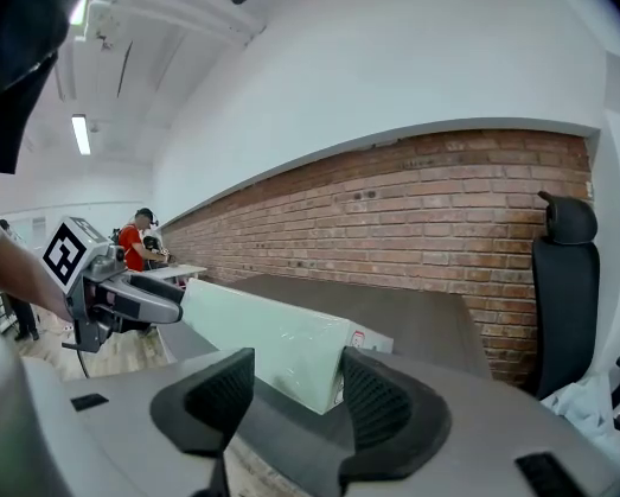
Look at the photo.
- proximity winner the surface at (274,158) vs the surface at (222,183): The surface at (274,158)
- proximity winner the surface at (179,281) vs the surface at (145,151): The surface at (179,281)
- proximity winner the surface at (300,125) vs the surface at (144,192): The surface at (300,125)
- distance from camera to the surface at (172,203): 223cm
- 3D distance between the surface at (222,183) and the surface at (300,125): 83cm
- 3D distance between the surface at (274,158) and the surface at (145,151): 414cm
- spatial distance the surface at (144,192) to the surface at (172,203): 220cm
